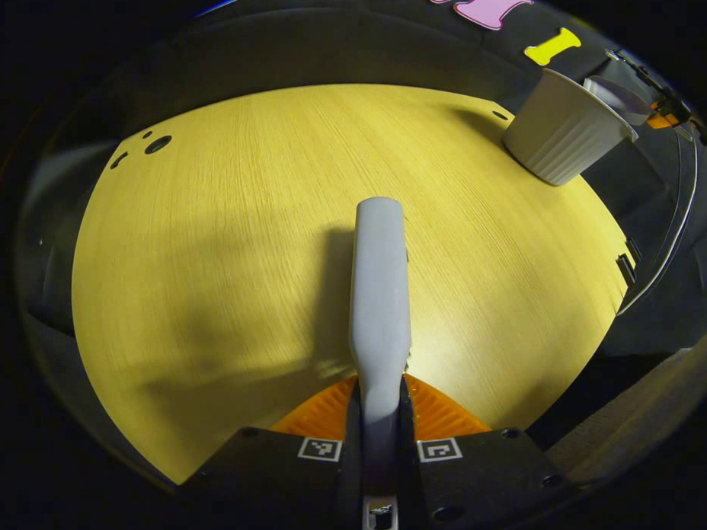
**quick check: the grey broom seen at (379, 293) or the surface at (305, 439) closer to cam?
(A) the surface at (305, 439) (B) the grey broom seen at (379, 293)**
A

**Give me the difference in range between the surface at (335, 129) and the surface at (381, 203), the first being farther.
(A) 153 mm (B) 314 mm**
A

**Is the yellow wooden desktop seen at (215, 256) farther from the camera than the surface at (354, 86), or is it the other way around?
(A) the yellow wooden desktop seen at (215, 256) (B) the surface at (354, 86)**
B

